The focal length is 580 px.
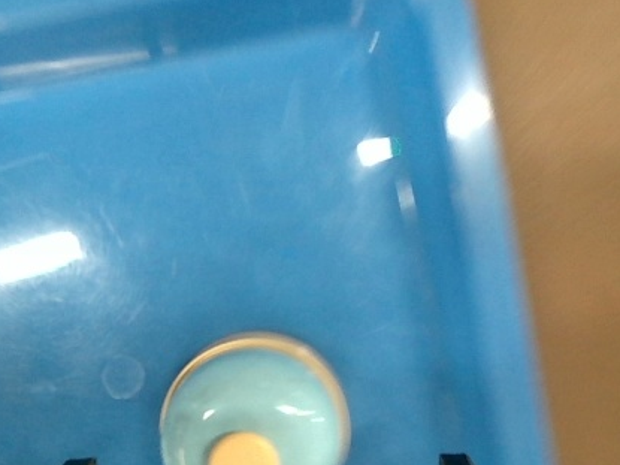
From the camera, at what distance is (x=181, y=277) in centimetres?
20.6

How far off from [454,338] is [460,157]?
6.1 centimetres

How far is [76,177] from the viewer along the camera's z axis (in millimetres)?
206

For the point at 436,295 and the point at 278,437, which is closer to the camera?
the point at 278,437

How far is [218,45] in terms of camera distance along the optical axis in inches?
8.05

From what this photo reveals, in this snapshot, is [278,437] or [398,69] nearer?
[278,437]

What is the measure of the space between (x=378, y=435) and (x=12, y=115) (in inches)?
6.86

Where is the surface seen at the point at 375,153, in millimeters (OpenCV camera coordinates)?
(23, -28, 207)

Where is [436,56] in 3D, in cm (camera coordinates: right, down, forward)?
(3.9, -5.4, 17.9)

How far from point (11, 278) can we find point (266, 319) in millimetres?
93

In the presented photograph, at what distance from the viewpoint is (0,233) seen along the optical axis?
206 mm

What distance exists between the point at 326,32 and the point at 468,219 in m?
0.08

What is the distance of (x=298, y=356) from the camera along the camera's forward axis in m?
0.19

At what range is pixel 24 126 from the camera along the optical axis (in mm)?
206

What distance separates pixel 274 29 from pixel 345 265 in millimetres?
86

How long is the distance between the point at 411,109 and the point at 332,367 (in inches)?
3.69

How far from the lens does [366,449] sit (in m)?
0.21

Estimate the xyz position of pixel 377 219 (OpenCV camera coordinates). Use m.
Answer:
(0.024, -0.005, 0.207)

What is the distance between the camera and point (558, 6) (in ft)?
0.69

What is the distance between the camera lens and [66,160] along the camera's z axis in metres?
0.21
